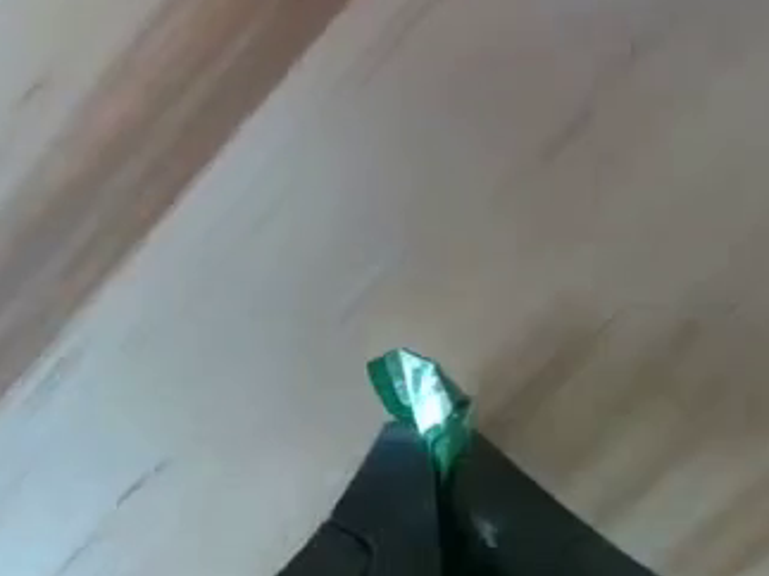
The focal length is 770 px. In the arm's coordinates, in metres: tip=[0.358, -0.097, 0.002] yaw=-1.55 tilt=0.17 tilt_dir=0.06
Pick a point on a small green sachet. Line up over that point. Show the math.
Small green sachet: at (417, 398)
Where the gripper would land: (438, 458)
Offset right in the image ~ -0.003 m
Offset up in the image ~ 0.010 m
Image right, in the arm's axes = (cos(yaw), sin(yaw)) = (cos(-1.55), sin(-1.55)) = (0.021, -1.000)
Image up, in the arm's axes = (-sin(yaw), cos(yaw)) = (1.000, 0.021)
Move = offset right * image right + offset up * image up = -0.003 * (0.021, -1.000) + 0.010 * (1.000, 0.021) = (0.010, 0.003) m
Target = tip + move = (0.358, -0.097) + (0.010, 0.003) = (0.368, -0.094) m
Distance to move = sqrt(0.010**2 + 0.003**2) = 0.010 m
Lined up before moving (within 0.02 m)? 0.010 < 0.02, so yes
